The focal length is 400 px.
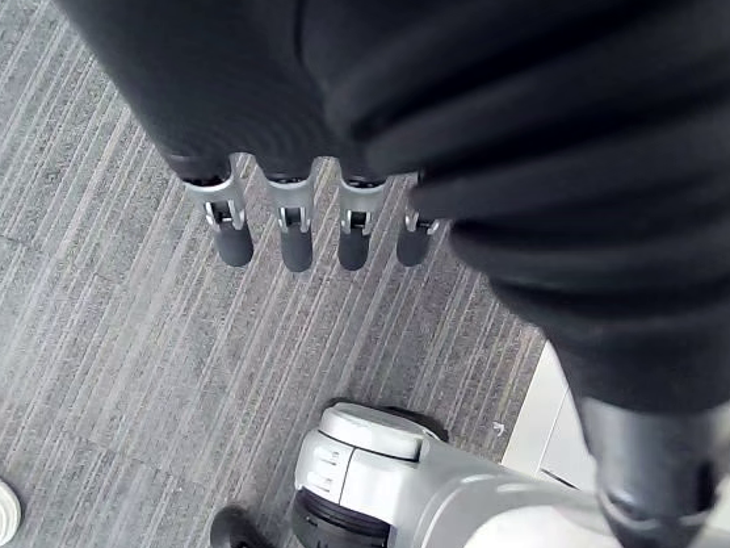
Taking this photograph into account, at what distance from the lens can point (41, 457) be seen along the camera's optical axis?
542mm

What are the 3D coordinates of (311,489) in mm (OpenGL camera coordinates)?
(-38, -156, -290)

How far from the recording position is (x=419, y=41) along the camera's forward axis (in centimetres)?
5.6

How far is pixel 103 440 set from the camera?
0.547 meters

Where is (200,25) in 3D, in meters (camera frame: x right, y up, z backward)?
(-0.026, 0.039, -0.062)

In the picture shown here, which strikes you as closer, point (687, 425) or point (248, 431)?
point (687, 425)

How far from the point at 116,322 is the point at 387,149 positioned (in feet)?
1.948

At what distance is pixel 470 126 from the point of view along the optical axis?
6.3 centimetres

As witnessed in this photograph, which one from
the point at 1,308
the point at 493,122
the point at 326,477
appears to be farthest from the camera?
the point at 1,308

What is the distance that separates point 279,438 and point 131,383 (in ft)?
0.712

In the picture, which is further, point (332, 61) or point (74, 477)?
point (74, 477)

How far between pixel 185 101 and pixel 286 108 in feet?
0.064

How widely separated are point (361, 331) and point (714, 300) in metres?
0.511

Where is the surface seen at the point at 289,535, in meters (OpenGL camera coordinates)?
(-0.105, -0.365, -0.558)

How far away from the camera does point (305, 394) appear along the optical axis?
0.564 meters

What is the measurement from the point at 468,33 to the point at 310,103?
0.035 m

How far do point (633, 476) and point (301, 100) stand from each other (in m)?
0.123

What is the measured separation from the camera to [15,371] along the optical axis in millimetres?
539

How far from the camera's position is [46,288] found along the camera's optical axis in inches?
21.36

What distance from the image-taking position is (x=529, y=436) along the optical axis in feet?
1.775

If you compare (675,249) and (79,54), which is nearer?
(675,249)

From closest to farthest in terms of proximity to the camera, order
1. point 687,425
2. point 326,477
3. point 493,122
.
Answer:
point 493,122 < point 687,425 < point 326,477

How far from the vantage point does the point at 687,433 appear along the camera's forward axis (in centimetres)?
9.6
